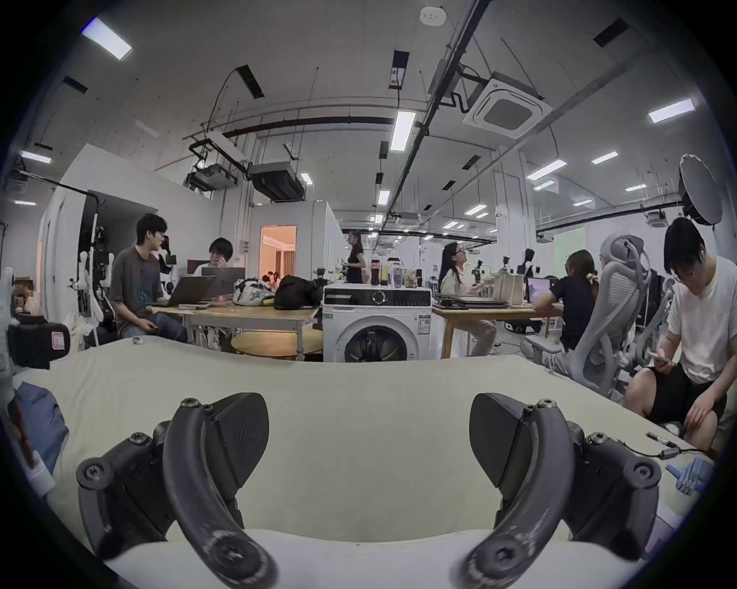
Q1. Work out whether point (335, 445) or point (296, 230) is the more distant one.
A1. point (296, 230)

Q2. Tell which is farther away: point (255, 162) or point (341, 210).
A2. point (341, 210)

Q3. Give the depth of point (395, 363) relative to the camera. (in inches) Digits only.
A3. 33

Q4. Point (472, 469) to point (259, 448), how far? (in inches) Digits only.
A4. 15

Q5. Is the distance from the camera to point (259, 448) smaller than the distance from the camera to point (472, 469)? Answer yes or no.
A5. yes

